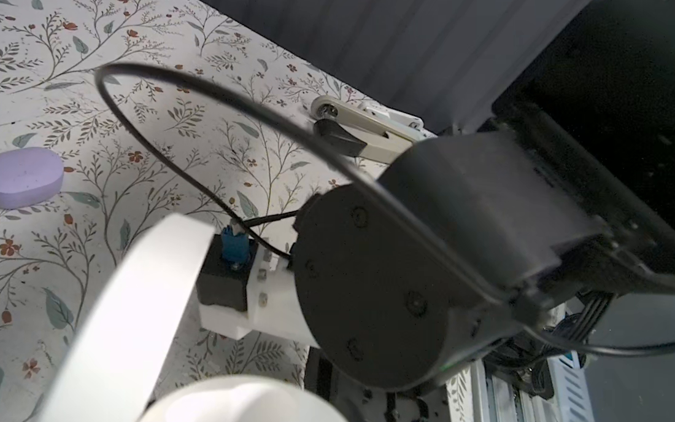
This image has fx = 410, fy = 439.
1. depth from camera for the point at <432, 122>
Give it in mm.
750 mm
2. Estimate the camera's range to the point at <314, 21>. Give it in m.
0.66 m
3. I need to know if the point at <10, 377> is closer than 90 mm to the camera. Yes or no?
no
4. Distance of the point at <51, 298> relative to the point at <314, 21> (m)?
0.55 m
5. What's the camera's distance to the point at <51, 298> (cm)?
26 cm
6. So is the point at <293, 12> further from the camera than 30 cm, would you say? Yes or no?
yes
